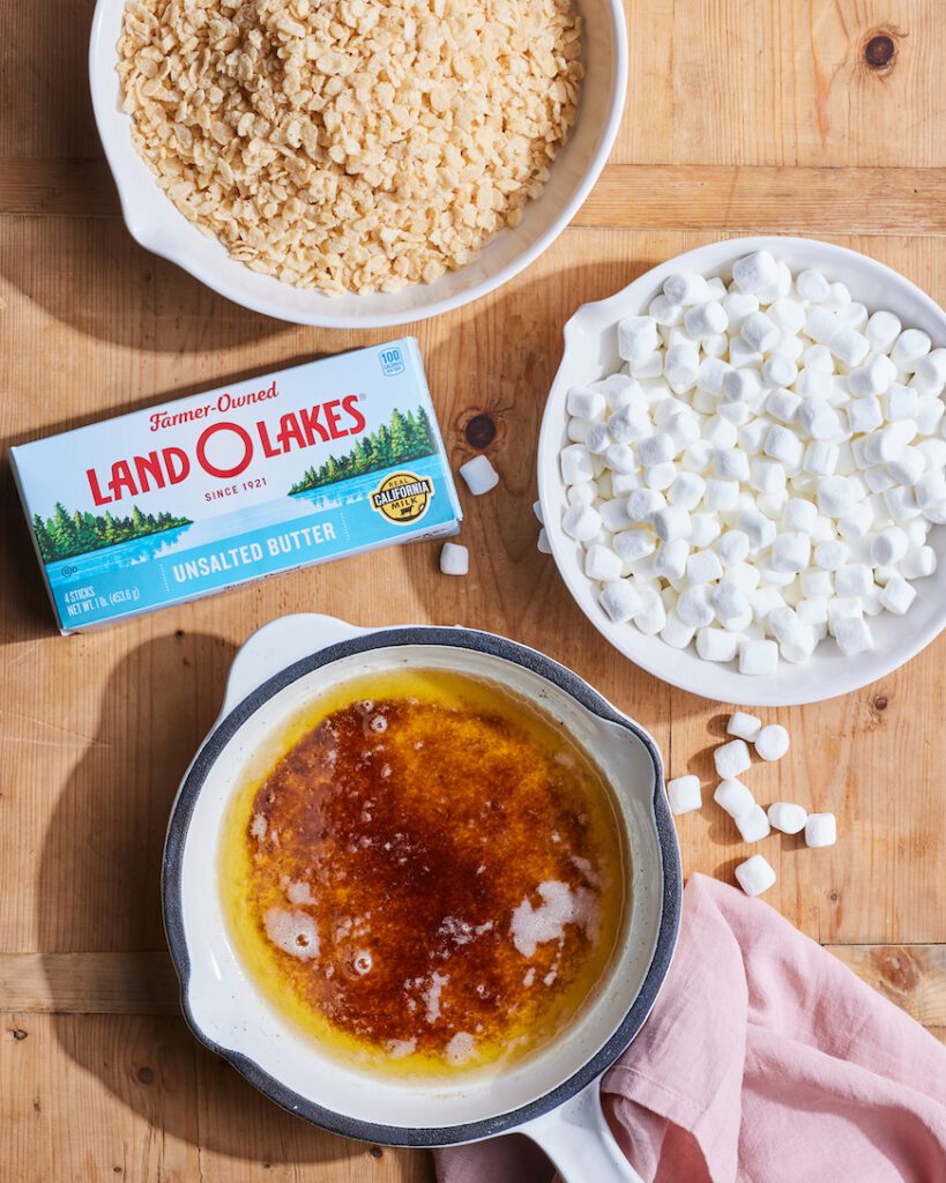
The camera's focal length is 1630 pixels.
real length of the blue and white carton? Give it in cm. 16.0 cm
